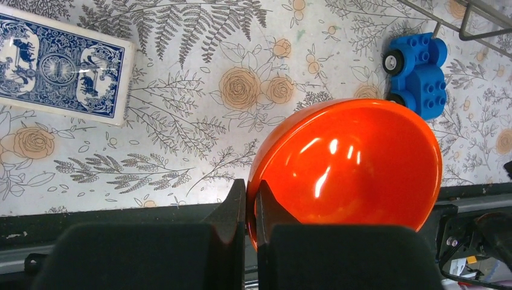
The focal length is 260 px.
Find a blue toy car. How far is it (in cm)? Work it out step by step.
Position in the image: (415, 57)
Edges: (391, 75), (443, 76)
Span in pixels = √((443 − 391)² + (76 − 75)²) = 52 px
Physical span ≈ 5.1 cm
Depth = focal length × physical span / span in pixels = 260 × 5.1 / 52 = 25.5 cm
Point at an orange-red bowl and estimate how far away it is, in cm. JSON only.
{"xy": [347, 162], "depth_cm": 17.0}
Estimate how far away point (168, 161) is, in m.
0.239
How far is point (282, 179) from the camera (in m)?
0.164
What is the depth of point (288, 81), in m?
0.259
